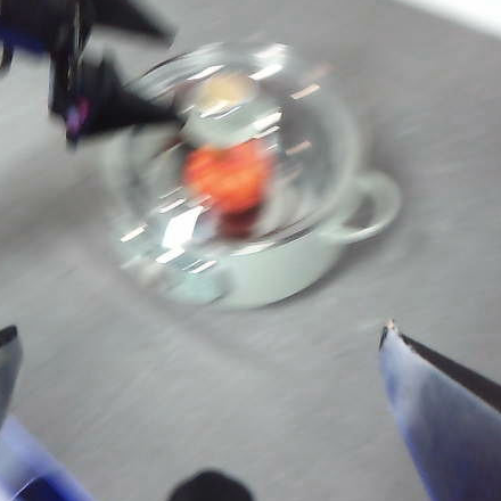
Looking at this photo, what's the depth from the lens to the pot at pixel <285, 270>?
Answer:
~45.3 cm
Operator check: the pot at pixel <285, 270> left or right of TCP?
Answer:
Right
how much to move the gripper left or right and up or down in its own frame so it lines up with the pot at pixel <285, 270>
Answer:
7.4 cm right, 11.6 cm down
